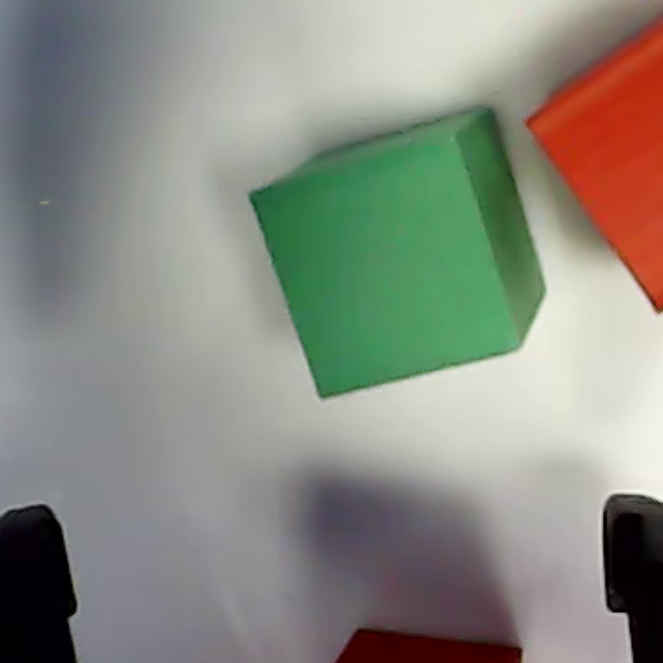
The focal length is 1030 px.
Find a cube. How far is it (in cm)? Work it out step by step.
Location: (408, 269)
Opposite edges: (369, 143), (436, 369)
Size in pixels = sqrt((436 - 369)**2 + (369 - 143)**2) = 236 px
True size ~ 2.2 cm
Distance = focal length * true size / size in pixels = 1030 * 2.2 / 236 = 9.6 cm
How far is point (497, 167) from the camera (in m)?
0.103
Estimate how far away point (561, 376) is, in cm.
11.3
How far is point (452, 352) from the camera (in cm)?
9.5
